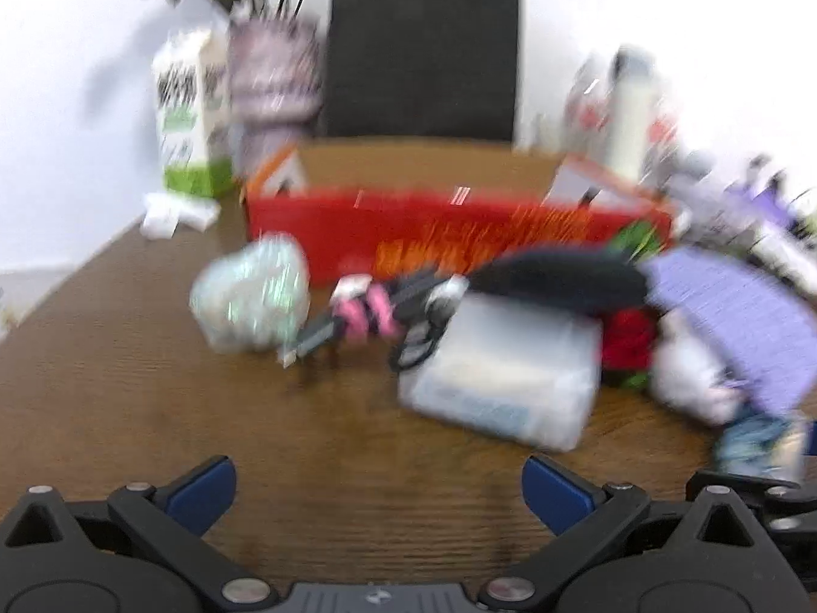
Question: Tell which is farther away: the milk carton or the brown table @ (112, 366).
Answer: the milk carton

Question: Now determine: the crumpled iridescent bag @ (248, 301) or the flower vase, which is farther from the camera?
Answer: the flower vase

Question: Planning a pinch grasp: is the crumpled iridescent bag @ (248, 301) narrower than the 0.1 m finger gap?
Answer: yes

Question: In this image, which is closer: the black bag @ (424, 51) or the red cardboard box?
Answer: the red cardboard box

